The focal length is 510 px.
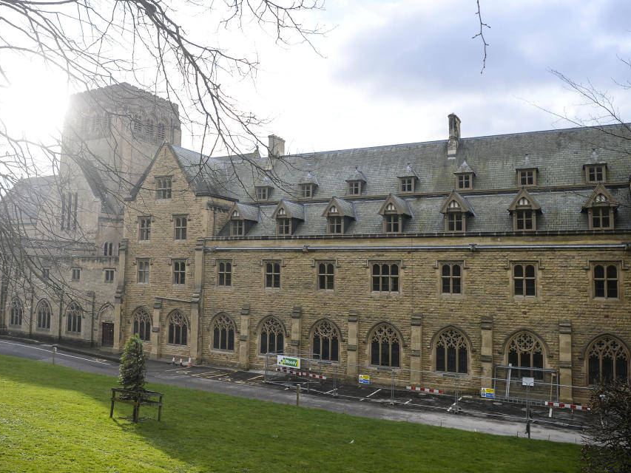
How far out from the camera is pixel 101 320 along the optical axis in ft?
129

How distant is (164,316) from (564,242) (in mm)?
25109

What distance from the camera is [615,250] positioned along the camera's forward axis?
24.3 metres

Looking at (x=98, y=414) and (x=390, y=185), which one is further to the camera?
(x=390, y=185)

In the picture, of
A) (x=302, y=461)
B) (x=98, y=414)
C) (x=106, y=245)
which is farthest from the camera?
(x=106, y=245)

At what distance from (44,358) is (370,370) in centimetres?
2105

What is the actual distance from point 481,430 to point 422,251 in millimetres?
10355

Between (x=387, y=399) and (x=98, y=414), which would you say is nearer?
(x=98, y=414)

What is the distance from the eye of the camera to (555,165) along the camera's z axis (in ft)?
99.5

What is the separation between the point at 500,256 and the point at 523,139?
1021cm

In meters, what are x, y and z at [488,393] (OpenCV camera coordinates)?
(8.15, 7.41, 24.18)

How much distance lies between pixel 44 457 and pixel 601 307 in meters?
23.7

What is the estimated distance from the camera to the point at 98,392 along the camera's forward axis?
19.0 m

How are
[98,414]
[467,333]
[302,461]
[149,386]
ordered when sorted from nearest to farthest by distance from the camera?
[302,461]
[98,414]
[149,386]
[467,333]

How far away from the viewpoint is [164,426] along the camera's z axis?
14418mm

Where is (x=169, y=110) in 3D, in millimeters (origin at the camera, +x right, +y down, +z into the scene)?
(-2151, -1851, 7471)

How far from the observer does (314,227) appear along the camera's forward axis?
32.2m

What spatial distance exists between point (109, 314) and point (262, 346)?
1488 cm

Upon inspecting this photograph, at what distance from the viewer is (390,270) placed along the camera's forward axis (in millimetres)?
28530

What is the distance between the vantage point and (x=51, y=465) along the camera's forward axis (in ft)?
31.0

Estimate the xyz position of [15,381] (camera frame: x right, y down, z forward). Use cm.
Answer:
(-1121, 544, 1896)

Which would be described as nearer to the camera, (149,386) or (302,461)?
(302,461)

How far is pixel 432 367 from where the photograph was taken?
26.9 meters
